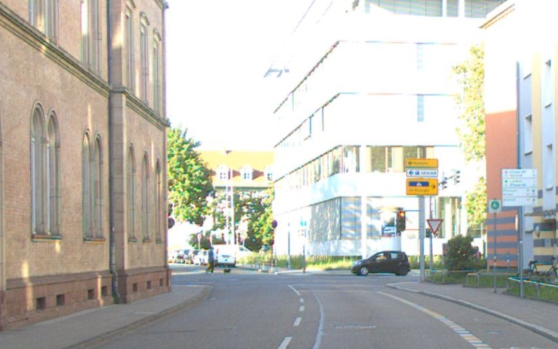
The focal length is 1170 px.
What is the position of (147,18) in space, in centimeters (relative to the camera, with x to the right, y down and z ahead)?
(-429, -490, 3987)

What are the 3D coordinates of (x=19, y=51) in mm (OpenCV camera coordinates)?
(-5236, -2351, 24839)

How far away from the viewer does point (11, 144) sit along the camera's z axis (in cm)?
2404

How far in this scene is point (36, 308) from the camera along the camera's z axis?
25.3 m

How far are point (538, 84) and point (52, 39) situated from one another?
19545 mm

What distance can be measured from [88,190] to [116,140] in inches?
116

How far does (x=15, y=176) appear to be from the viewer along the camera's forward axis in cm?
2434

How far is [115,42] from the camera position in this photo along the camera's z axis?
3506cm

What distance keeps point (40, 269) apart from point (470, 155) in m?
55.1

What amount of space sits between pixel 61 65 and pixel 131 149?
8506mm

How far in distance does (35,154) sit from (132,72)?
11.0 meters

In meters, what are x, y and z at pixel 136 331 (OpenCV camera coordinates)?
(-2.85, 3.01, 23.90)

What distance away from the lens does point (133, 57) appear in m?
37.6

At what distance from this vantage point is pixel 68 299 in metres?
28.4

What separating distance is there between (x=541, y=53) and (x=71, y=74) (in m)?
18.5

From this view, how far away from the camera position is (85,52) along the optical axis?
32419 millimetres

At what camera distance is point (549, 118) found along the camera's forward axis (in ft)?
132

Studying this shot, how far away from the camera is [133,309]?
30991mm
